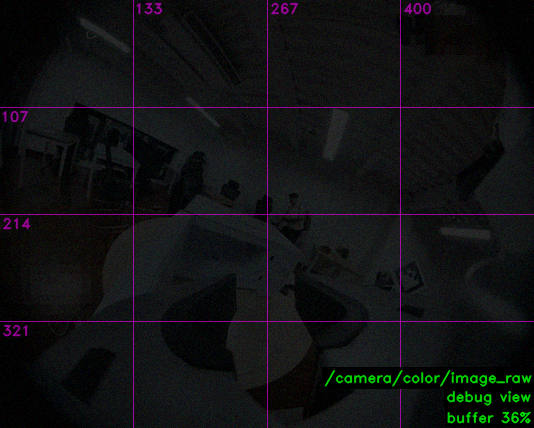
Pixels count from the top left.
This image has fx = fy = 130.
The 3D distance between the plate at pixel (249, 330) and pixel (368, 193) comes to 3.41 m.
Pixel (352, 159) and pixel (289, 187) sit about 1.69 m from each other.
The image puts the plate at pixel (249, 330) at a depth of 0.31 m.
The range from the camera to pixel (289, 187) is 3.05 m.
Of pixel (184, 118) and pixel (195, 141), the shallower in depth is pixel (184, 118).
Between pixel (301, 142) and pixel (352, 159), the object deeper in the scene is pixel (301, 142).
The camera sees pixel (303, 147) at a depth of 2.94 m.
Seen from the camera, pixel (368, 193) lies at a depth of 2.51 m.
